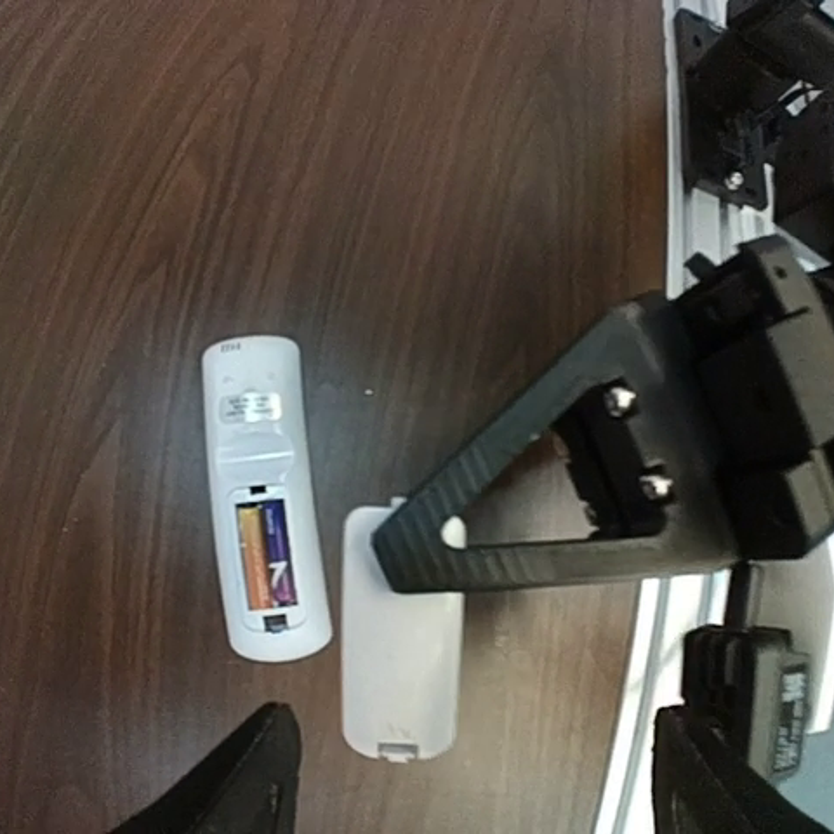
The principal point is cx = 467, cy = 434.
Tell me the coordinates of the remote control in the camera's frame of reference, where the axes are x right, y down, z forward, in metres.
(-0.090, 0.004, 0.235)

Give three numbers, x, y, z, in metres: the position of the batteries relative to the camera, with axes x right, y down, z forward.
(-0.082, 0.051, 0.230)

